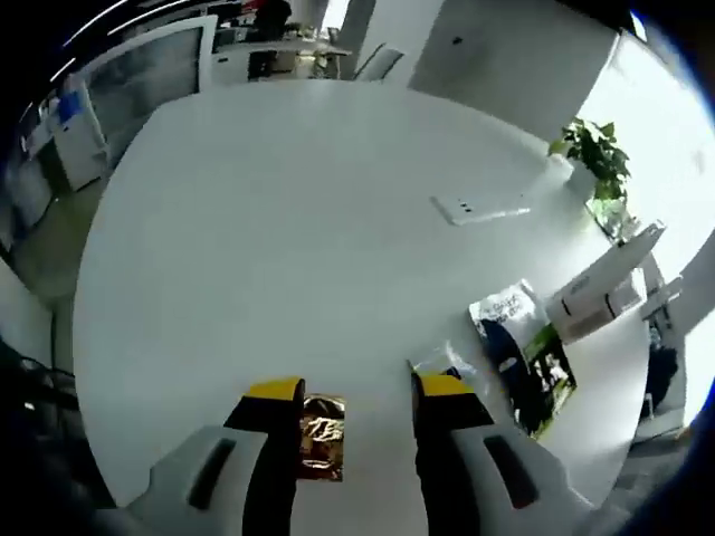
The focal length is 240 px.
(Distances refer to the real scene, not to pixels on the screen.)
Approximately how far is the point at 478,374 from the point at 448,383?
10.6 centimetres

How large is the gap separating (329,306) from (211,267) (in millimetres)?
102

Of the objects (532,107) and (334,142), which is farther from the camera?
(532,107)

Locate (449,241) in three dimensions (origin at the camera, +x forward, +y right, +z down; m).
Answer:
(0.237, 0.093, -0.027)

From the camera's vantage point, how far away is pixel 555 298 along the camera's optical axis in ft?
0.70

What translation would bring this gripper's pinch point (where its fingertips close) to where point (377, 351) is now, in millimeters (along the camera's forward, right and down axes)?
(36, 13, 9)

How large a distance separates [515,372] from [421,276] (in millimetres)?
128

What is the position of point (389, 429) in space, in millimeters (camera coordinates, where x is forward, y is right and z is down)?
(131, 18, 108)

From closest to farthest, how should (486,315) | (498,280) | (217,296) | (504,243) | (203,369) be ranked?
(203,369) < (217,296) < (486,315) < (498,280) < (504,243)

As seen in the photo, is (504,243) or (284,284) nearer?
(284,284)

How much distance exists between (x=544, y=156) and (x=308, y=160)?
1.06m

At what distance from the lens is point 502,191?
0.35 meters

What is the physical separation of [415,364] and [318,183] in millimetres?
200

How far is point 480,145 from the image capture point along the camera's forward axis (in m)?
0.47

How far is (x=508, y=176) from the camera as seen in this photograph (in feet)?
1.32

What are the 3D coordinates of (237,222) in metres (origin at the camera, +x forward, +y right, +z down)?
(0.194, -0.114, -0.041)

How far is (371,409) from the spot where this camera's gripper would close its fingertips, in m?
0.05

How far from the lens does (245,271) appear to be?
0.561 ft

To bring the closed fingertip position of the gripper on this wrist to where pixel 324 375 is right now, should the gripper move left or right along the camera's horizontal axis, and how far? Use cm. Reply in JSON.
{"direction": "left", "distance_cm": 2.2}

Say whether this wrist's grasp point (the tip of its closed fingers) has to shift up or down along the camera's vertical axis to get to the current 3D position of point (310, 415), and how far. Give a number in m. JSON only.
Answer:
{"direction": "down", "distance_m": 0.044}

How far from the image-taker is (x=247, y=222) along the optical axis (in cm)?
19.6

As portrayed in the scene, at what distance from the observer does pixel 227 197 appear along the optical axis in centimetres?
20.7

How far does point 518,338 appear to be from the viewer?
18.5cm

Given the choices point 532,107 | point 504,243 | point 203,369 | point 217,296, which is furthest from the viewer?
point 532,107

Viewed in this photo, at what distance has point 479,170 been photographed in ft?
1.22

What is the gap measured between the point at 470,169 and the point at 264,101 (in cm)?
42.3

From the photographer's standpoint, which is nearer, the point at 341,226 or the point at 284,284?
the point at 284,284
